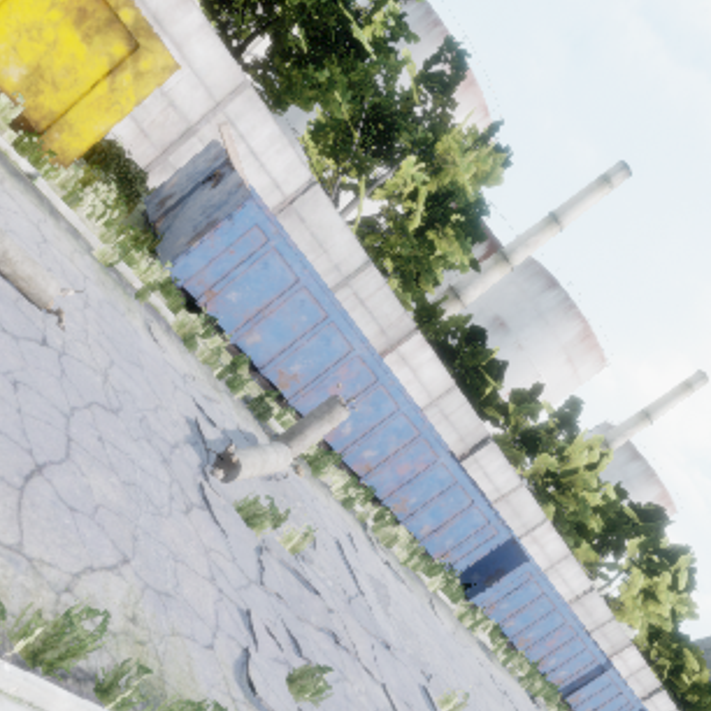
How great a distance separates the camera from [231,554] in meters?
7.86

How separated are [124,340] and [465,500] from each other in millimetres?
11655

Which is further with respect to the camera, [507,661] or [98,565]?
[507,661]

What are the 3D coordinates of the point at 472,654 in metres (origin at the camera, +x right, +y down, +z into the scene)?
(2.80, 7.12, 16.60)

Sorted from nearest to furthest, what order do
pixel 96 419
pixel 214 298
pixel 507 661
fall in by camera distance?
pixel 96 419 < pixel 214 298 < pixel 507 661

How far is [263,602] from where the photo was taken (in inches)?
302

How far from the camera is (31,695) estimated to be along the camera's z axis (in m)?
3.74

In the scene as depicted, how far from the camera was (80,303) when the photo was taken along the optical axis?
939 cm

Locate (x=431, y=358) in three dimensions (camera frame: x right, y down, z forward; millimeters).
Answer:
(2556, 337, 25360)

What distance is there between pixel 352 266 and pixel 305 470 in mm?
10162

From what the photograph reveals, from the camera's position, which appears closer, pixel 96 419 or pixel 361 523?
pixel 96 419

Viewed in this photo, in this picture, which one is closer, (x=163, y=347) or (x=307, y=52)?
(x=163, y=347)

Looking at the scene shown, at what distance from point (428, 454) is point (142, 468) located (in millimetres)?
11373

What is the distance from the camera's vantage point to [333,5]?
2127 cm

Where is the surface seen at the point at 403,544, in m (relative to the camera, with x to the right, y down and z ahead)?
(1.14, 4.53, 16.97)

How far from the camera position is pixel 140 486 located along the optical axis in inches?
278

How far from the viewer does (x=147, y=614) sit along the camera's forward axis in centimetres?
549

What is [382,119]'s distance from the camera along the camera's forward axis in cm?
2601

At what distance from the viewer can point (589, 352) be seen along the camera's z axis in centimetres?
6608

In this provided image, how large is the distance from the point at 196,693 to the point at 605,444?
73252 mm

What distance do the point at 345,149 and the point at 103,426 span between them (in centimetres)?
1877

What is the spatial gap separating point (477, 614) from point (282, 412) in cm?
917

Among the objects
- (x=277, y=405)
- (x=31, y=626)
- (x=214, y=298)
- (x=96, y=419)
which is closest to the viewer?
(x=31, y=626)
